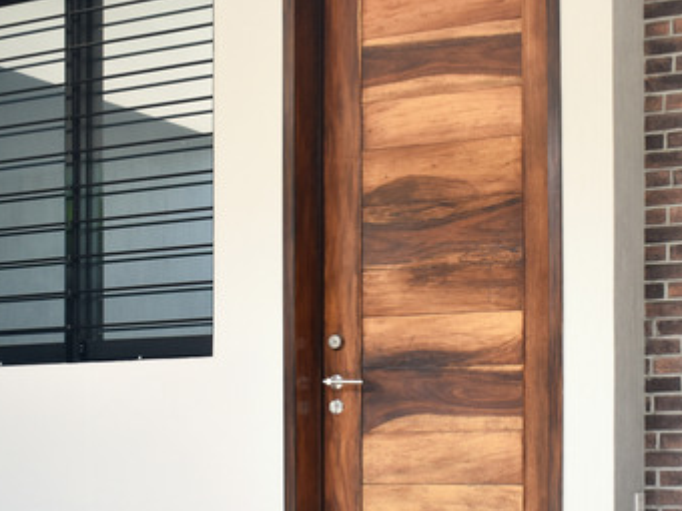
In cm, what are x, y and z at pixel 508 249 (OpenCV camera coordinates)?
(55, -2, 450)

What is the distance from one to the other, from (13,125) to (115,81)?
0.51 meters

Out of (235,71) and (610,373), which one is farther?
(235,71)

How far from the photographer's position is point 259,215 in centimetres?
477

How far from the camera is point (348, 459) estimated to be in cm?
471

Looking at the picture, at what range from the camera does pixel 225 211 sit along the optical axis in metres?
4.85

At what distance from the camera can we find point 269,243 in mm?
4742

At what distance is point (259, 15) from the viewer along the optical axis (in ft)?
15.9

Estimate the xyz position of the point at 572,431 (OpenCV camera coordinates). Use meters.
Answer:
(0.71, 0.54, 4.17)

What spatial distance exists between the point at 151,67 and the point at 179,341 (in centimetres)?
105

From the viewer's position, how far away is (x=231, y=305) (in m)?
4.80

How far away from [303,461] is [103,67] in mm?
1741

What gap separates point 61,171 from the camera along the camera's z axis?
532 centimetres

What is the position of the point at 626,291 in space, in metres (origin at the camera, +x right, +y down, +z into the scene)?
(0.90, 0.11, 4.28)

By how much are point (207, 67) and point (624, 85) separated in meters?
1.57

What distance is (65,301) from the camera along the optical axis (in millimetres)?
5227

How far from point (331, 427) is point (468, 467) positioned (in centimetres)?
53

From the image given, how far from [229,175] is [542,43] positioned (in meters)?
1.19

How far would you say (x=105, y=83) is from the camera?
206 inches
